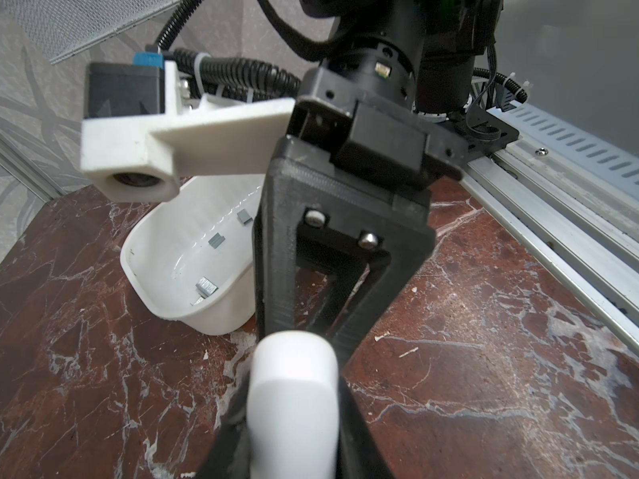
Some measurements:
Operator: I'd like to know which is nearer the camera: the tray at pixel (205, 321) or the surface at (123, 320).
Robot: The tray at pixel (205, 321)
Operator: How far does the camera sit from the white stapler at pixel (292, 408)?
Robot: 6.5 centimetres
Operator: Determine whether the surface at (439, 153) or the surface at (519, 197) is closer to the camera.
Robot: The surface at (439, 153)
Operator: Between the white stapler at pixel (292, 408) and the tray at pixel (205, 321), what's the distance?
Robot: 17.1 centimetres
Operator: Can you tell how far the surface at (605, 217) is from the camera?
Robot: 23.9 centimetres
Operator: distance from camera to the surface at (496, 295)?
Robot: 21.9 centimetres
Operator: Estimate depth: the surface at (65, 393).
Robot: 24.4 centimetres
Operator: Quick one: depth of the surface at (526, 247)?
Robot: 24.3 centimetres
